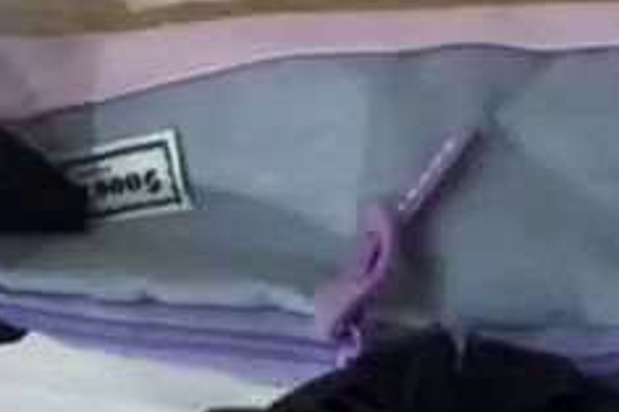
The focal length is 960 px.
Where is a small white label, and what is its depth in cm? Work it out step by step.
Location: (129, 174)
Opposite edges: (88, 189), (183, 168)
Size in pixels = √((183 - 88)² + (189 - 168)²) = 97 px
Actual size ≈ 2.5 cm
Depth = focal length · actual size / size in pixels = 960 · 2.5 / 97 = 24.7 cm
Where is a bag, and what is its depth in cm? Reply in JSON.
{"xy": [489, 171], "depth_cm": 22.3}
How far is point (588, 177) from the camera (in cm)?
21.7
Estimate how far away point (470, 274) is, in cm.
22.0
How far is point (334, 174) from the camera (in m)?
0.229
